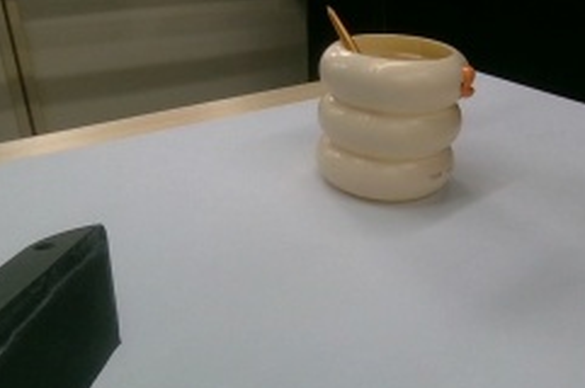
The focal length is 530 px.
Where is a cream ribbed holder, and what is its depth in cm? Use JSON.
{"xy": [399, 83], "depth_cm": 32.6}
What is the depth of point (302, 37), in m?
1.976
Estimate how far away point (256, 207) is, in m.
0.361
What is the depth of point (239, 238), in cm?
32.6
